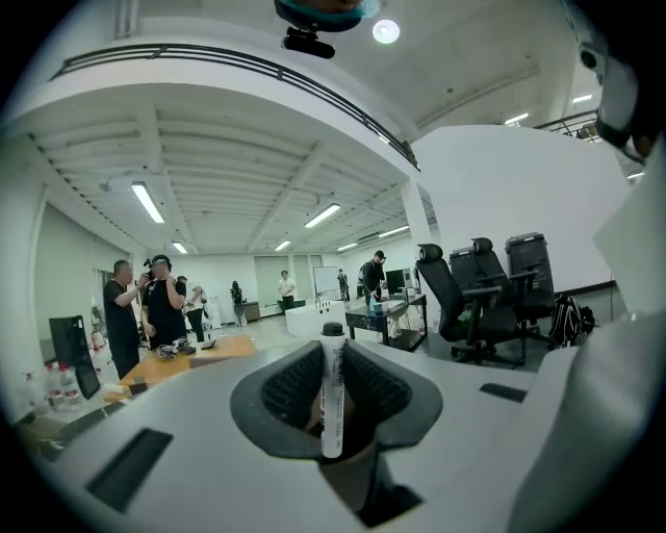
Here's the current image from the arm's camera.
Query: What's the range from the camera to point (204, 146)?
Result: 118 centimeters
Query: Camera-to-point (211, 192) range?
Result: 192 centimeters
Query: Please report the distance between the lens and point (284, 170).
Result: 202 centimeters
